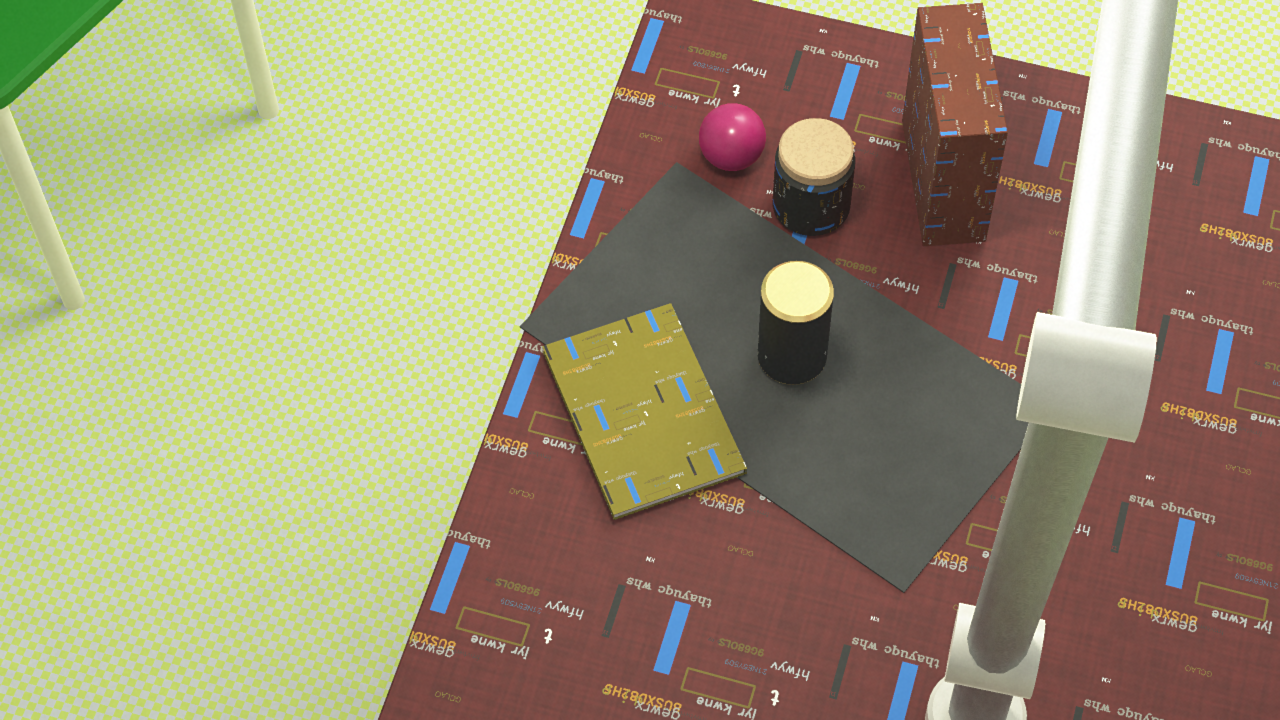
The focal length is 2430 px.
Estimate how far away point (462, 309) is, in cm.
314.0
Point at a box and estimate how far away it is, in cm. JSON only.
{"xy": [953, 124], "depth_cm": 222.4}
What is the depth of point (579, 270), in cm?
236.3
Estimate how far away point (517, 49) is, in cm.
335.2
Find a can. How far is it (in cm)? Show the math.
Pixel: (794, 322)
Edges: (759, 320), (829, 325)
Span in pixels = √((829 − 759)² + (325 − 320)²) = 70 px
Real span ≈ 6.4 cm
Depth = focal length × real span ÷ span in pixels = 2430 × 6.4 ÷ 70 = 222.2 cm
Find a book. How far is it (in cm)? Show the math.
Pixel: (643, 411)
Edges: (579, 437), (707, 383)
Span in pixels = √((707 − 579)² + (437 − 383)²) = 139 px
Real span ≈ 13.3 cm
Depth = focal length × real span ÷ span in pixels = 2430 × 13.3 ÷ 139 = 232.5 cm
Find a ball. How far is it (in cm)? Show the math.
Pixel: (732, 137)
Edges: (732, 103), (732, 170)
Span in pixels = 170 − 103 = 67 px
Real span ≈ 6.6 cm
Depth = focal length × real span ÷ span in pixels = 2430 × 6.6 ÷ 67 = 239.4 cm
